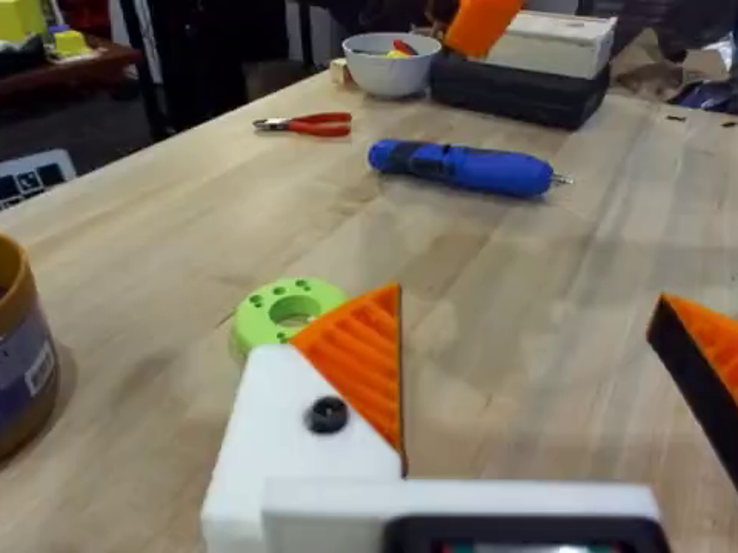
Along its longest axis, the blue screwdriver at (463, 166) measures 22.7 cm.
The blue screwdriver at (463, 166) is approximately 4.6 cm in width.
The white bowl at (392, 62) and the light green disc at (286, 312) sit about 50.7 cm from each other.
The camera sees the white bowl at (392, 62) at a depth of 80.4 cm.
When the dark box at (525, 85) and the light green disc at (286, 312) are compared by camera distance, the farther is the dark box.
